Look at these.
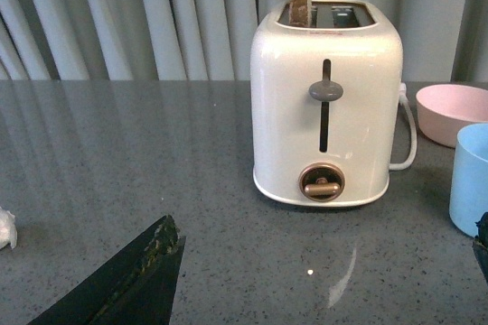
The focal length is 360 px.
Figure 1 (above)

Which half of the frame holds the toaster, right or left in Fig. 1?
right
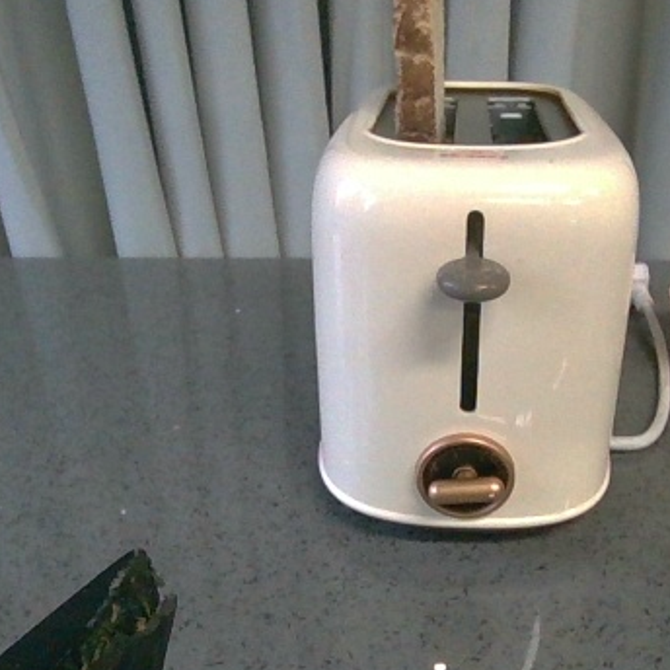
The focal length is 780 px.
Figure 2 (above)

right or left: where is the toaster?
right
